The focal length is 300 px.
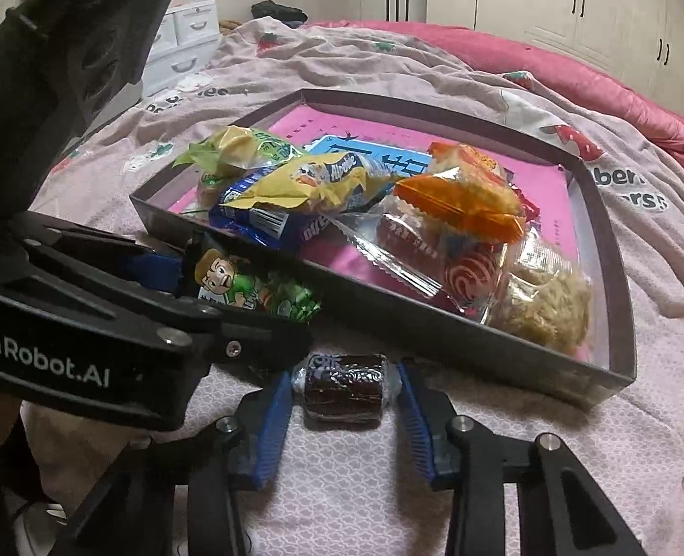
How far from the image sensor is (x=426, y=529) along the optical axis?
0.077 meters

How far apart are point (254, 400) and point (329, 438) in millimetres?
36

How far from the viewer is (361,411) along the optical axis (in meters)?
0.100

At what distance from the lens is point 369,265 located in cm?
15.1

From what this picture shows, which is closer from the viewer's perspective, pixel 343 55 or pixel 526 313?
pixel 526 313

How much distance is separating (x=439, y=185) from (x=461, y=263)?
0.111ft

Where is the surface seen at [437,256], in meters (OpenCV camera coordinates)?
(0.039, -0.009, 0.120)

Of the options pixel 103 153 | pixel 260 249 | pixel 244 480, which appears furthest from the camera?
pixel 103 153

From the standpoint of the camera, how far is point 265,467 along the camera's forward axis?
6.7 cm

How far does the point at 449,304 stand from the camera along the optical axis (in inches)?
4.51

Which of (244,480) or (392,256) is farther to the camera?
(392,256)

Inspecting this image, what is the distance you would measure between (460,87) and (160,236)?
39.1 cm

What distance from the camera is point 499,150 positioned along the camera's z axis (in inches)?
9.38

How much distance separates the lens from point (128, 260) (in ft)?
0.380

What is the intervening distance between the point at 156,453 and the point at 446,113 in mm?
315

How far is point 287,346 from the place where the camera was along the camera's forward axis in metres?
0.104

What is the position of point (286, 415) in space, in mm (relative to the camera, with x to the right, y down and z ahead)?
(-20, 48, 97)

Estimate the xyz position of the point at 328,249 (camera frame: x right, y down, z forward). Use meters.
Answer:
(-0.007, -0.015, 0.160)

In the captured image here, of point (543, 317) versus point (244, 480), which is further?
point (543, 317)

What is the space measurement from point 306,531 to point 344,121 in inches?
12.60

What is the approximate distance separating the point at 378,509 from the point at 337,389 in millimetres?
49

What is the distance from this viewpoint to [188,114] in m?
0.293

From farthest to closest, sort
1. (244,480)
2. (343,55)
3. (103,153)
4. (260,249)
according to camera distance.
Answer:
(343,55) → (103,153) → (260,249) → (244,480)
